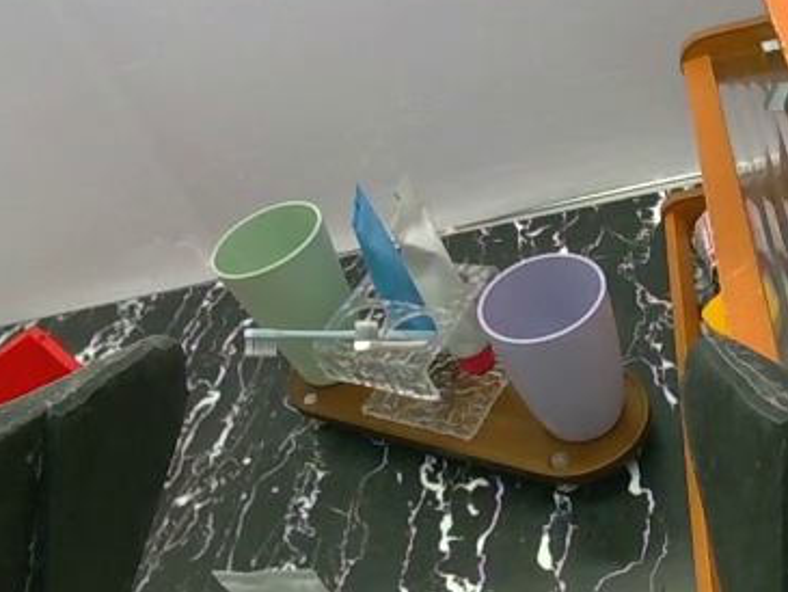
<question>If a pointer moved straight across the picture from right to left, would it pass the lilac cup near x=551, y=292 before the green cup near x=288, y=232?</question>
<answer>yes</answer>
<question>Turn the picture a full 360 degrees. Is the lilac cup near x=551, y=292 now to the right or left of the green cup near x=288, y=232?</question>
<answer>right</answer>
